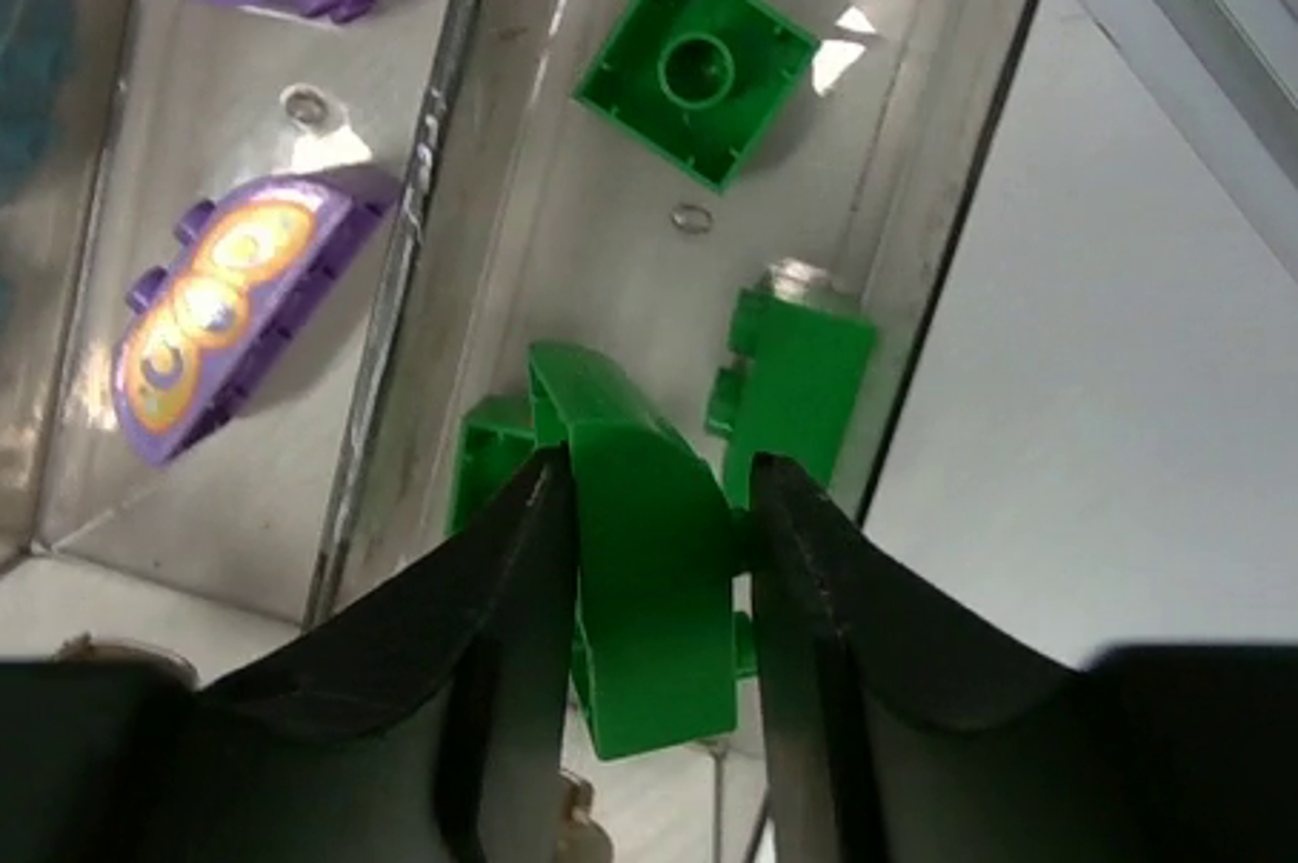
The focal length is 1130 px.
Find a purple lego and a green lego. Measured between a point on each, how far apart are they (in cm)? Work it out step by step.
Purple lego: pixel (261, 255), depth ≈ 19.5 cm
Green lego: pixel (701, 67), depth ≈ 20.2 cm
Difference in the image plane ≈ 8.4 cm
Depth difference = 20.2 - 19.5 = 0.7 cm
Total distance = √(difference in the image plane² + depth difference²) = √(8.4² + 0.7²) = 8.4 cm
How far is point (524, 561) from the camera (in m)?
0.105
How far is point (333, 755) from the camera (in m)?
0.045
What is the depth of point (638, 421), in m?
0.140
